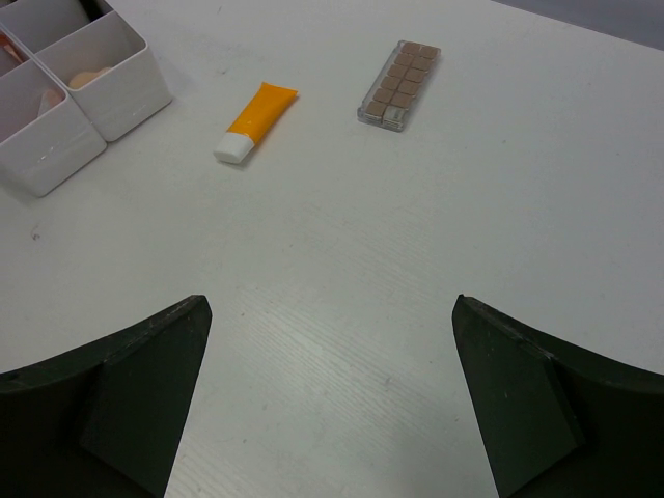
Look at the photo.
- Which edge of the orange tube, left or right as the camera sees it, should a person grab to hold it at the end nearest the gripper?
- right
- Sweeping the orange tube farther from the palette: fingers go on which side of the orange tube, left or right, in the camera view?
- right
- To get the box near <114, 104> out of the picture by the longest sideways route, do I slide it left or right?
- right
